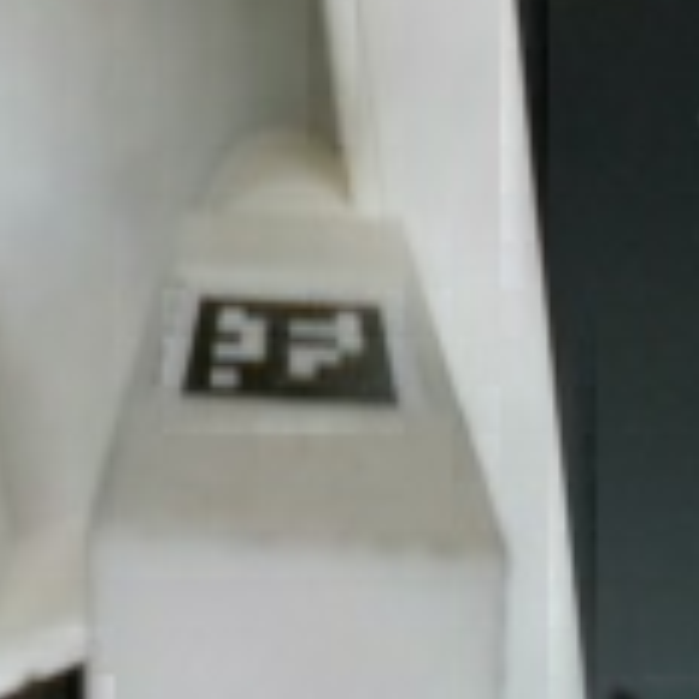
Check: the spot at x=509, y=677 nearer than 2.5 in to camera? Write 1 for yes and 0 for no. 0
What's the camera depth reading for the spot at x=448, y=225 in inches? Around 5.1 in.
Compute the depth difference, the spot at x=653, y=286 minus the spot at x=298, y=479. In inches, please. Around 3.5 in.
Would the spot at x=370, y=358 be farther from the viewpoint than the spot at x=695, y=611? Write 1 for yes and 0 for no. 0
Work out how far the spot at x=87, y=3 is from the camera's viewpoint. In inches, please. Around 5.7 in.
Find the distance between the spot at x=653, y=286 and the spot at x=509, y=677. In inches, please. Around 1.9 in.
